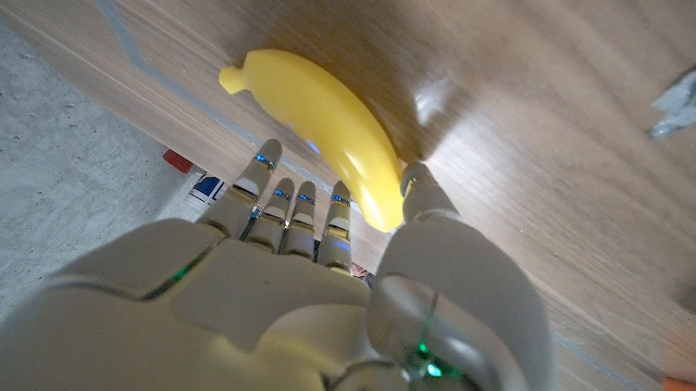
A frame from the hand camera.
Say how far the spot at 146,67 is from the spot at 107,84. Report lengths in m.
0.155
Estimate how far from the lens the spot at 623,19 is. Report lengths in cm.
6.6
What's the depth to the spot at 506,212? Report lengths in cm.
15.3
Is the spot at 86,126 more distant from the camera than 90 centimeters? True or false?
False
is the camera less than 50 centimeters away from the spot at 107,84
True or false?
True
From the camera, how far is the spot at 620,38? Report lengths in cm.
6.9
